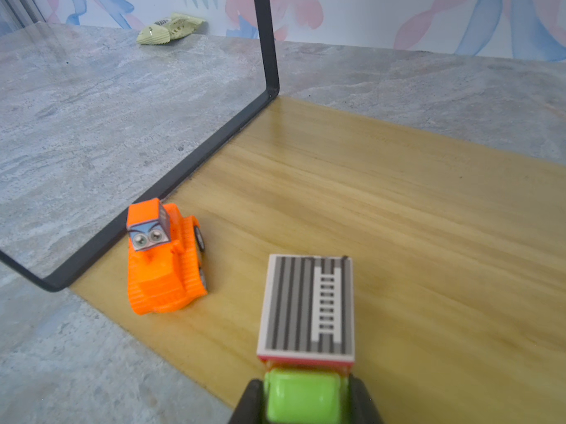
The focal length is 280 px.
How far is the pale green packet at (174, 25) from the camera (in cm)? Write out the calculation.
Physical size ≈ 8.3 cm
Opposite edges: (138, 42), (195, 17)
Size in pixels = sqrt((195 - 138)^2 + (42 - 17)^2) = 62 px
Distance = focal length * physical size / size in pixels = 280 * 8.3 / 62 = 37.5 cm
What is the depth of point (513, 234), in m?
0.14
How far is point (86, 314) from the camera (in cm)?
13.7
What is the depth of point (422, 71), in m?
0.28
